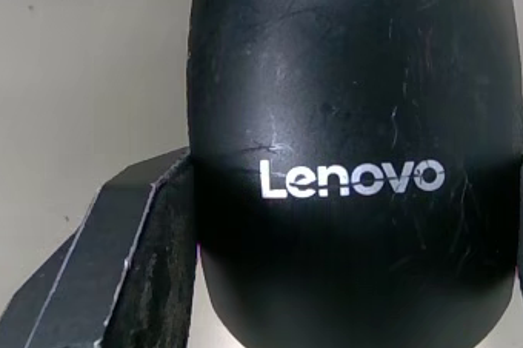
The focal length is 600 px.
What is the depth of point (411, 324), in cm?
8.3
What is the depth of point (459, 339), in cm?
8.7
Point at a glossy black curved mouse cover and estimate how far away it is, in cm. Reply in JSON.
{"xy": [357, 130], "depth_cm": 8.3}
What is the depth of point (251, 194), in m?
0.085
